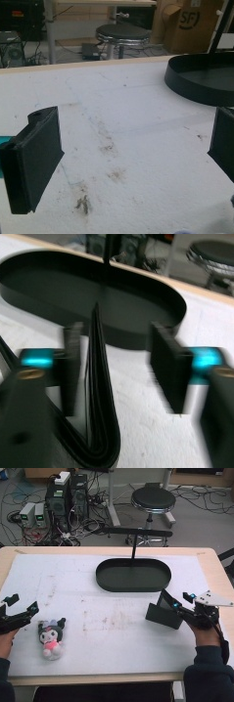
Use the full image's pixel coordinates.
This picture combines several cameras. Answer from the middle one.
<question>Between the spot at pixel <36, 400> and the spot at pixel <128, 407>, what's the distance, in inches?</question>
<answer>6.2 inches</answer>
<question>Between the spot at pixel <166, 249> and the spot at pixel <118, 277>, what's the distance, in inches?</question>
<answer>88.8 inches</answer>
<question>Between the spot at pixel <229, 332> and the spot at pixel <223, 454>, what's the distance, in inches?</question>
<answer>11.7 inches</answer>
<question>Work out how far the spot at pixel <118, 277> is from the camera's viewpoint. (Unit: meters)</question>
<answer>0.366 meters</answer>
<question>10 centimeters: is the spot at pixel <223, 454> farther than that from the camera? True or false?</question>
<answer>false</answer>
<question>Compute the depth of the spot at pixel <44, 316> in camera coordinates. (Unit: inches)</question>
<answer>10.9 inches</answer>
